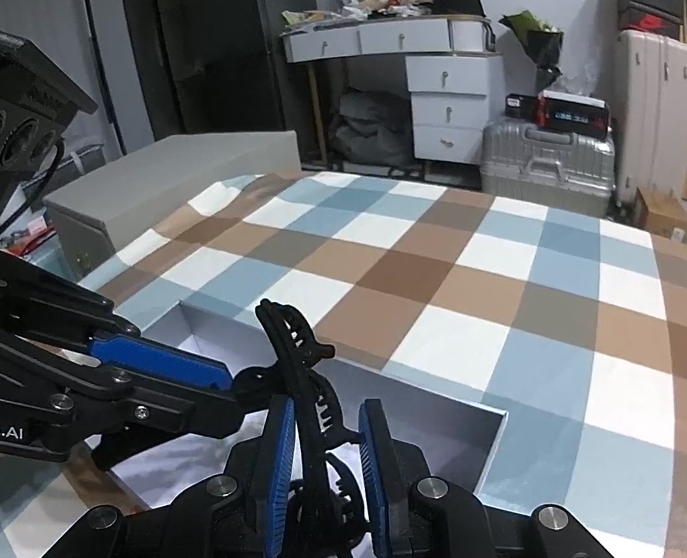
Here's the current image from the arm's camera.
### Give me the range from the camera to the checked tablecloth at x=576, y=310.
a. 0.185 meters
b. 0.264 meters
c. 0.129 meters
b. 0.264 meters

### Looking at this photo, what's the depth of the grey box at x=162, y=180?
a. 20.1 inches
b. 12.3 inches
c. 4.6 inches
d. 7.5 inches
a. 20.1 inches

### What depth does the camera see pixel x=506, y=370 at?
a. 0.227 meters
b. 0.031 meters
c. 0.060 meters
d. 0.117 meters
a. 0.227 meters

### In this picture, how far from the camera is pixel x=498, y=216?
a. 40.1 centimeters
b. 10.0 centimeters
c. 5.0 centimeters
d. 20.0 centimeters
a. 40.1 centimeters

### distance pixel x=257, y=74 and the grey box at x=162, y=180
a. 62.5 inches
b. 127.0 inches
a. 62.5 inches

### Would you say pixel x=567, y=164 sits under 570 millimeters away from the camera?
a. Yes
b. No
b. No

